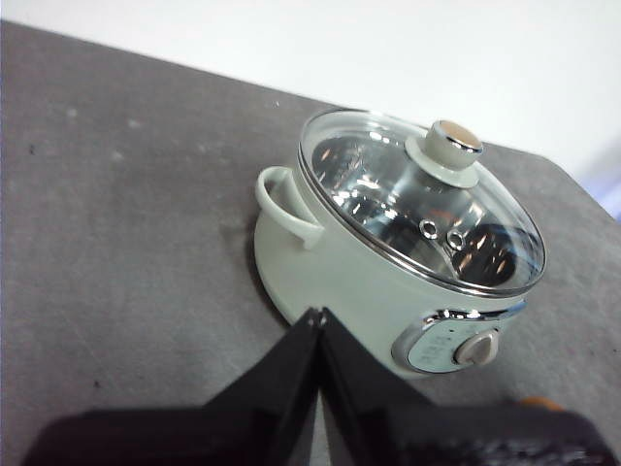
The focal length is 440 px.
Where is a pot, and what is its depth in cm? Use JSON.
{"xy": [428, 293], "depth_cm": 30.3}
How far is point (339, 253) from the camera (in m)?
0.313
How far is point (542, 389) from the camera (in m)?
0.475
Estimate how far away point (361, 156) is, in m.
0.450
